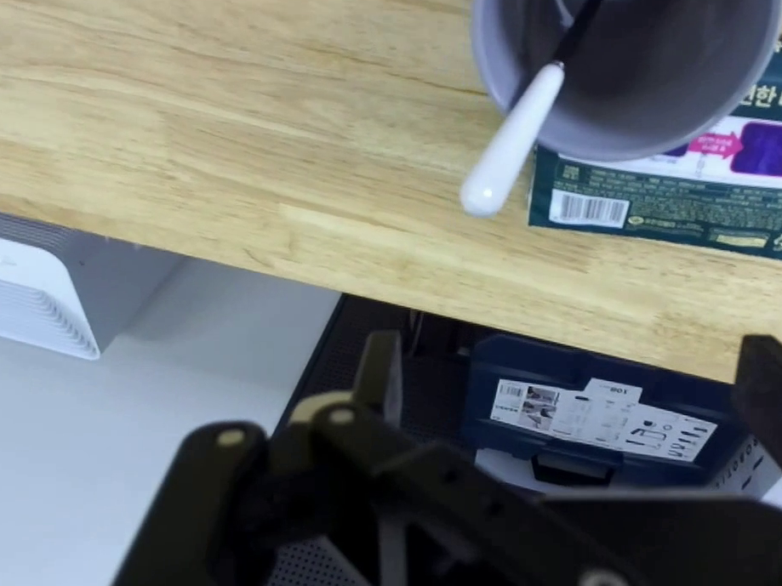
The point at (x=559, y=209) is 1 inch above the tabletop.
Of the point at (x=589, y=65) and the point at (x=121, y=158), the point at (x=589, y=65) is higher.
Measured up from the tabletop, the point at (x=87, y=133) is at 0 inches.
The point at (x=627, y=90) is 4 inches above the tabletop.
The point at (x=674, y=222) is 1 inch above the tabletop.
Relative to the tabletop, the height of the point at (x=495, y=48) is 5 inches.
